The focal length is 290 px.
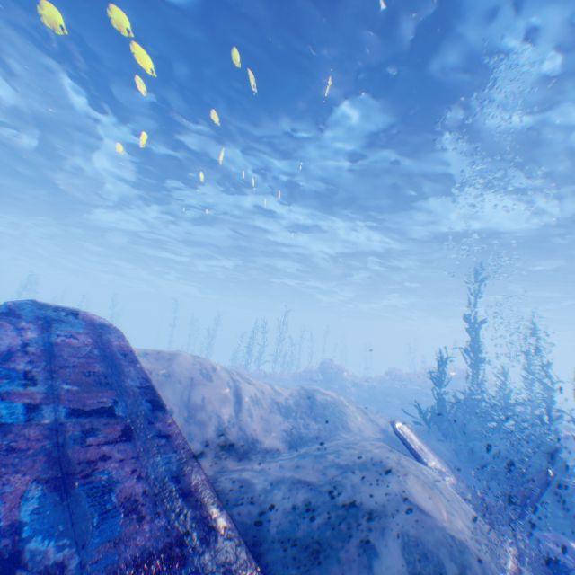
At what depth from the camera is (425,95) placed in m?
9.68

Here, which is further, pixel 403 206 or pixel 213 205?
pixel 213 205

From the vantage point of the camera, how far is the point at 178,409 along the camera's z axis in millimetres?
6562

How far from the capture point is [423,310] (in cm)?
4275

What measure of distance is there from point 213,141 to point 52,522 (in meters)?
14.0

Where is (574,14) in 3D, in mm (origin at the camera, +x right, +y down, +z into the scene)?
(7063, -6709, 7074)

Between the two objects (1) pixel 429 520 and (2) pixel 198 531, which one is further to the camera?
(1) pixel 429 520

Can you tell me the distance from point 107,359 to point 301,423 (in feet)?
19.0

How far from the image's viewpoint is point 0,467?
2719 mm

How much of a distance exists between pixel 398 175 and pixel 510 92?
16.6ft

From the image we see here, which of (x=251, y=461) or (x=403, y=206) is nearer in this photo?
(x=251, y=461)

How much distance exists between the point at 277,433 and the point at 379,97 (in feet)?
37.1

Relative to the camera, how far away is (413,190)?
1480cm

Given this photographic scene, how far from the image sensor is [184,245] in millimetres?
28953

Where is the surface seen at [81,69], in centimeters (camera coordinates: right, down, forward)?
(-760, -803, 1059)

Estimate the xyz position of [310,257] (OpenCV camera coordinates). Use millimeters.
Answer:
(2154, -2830, 27031)

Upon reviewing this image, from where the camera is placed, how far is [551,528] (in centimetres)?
808

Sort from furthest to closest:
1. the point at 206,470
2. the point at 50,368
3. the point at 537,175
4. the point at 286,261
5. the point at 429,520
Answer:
the point at 286,261 → the point at 537,175 → the point at 206,470 → the point at 429,520 → the point at 50,368

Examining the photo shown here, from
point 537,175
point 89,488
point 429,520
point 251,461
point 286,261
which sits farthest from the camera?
point 286,261

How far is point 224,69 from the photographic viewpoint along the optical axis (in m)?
9.79

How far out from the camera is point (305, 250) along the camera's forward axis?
25.4m

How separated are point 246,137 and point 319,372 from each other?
752 inches

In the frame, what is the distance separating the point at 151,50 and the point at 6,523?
12290 millimetres
